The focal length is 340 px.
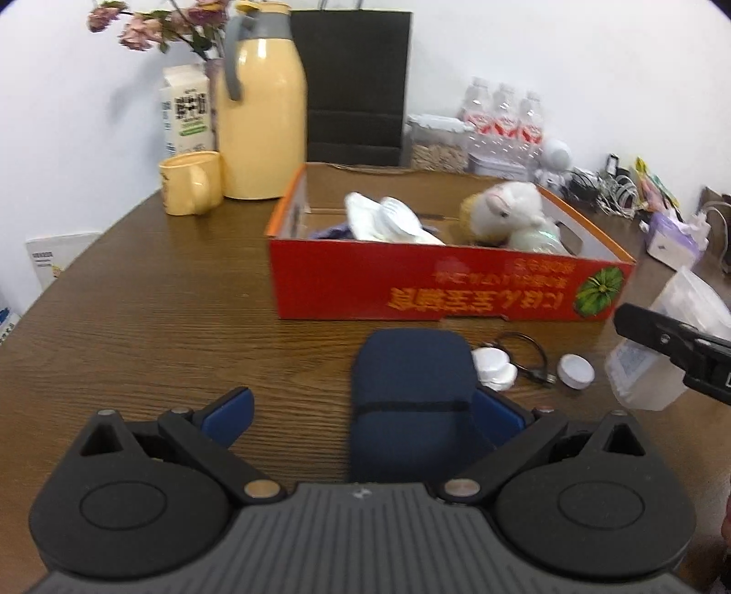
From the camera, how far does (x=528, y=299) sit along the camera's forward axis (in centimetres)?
26.0

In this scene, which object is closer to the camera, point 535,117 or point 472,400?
point 472,400

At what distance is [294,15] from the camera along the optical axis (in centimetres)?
42.4

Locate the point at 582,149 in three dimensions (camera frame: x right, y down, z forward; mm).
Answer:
(539, -383, 647)

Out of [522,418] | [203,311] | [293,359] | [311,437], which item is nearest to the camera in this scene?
[522,418]

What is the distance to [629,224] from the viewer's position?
1.943 ft

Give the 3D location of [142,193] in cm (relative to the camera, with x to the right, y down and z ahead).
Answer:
(-55.7, -28.3, 69.5)

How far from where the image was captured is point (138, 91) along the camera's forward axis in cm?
54.2

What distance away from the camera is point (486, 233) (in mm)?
342

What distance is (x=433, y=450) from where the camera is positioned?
0.469 feet

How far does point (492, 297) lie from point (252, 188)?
37.5cm

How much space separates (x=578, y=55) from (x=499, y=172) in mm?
410

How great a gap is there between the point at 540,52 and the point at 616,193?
0.377m

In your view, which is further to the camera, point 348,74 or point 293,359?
point 348,74

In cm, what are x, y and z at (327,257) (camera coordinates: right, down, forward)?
(-2.4, -3.2, 22.6)

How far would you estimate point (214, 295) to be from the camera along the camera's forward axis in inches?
11.24

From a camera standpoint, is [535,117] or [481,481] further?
[535,117]

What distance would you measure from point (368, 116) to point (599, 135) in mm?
591

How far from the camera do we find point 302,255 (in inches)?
8.86

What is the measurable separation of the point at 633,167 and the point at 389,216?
2.792ft

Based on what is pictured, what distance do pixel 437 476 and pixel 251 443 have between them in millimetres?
105

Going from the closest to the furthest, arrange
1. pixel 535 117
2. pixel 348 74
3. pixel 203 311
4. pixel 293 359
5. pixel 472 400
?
pixel 472 400, pixel 293 359, pixel 203 311, pixel 348 74, pixel 535 117

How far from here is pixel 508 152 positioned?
619 mm
